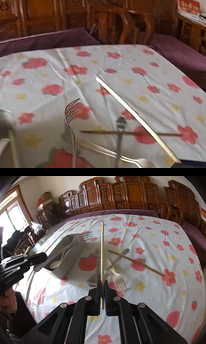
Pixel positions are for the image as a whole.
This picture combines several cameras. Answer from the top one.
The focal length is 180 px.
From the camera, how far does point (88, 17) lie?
125.3 centimetres

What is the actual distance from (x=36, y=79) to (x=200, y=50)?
4.356 ft

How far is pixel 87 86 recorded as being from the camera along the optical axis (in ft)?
1.505

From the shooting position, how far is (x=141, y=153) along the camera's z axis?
0.303 m

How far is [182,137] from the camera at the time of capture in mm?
352

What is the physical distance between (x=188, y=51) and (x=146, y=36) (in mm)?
477

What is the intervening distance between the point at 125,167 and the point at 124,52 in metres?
0.495

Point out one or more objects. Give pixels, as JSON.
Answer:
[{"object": "metal fork", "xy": [72, 136]}]

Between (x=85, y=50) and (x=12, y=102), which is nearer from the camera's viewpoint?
(x=12, y=102)

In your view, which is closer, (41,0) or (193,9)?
(41,0)

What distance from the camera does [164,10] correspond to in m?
1.490

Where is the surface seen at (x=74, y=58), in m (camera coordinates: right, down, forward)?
(-0.091, -0.085, 0.598)

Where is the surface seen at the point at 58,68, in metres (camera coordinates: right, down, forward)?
(-0.129, -0.047, 0.528)

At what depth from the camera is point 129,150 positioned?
30.6 cm

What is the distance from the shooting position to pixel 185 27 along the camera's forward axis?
1.436 m

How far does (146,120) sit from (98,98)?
4.81 inches

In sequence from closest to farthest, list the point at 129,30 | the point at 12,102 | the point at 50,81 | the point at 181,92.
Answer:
the point at 12,102, the point at 50,81, the point at 181,92, the point at 129,30

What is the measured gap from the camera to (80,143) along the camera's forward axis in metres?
0.305
